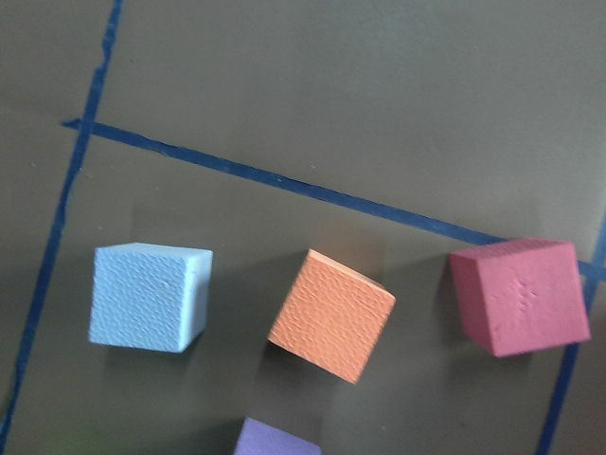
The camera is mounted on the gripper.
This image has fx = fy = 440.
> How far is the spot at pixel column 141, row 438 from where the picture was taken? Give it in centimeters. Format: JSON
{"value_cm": 34}
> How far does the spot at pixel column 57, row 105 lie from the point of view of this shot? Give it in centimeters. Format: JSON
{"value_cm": 33}
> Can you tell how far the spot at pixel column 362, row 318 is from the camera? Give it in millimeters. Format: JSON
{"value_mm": 270}
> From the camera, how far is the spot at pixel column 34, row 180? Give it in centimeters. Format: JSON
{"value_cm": 34}
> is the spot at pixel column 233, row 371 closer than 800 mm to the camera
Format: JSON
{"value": true}
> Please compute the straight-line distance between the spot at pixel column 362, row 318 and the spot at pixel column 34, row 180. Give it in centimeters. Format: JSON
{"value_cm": 27}
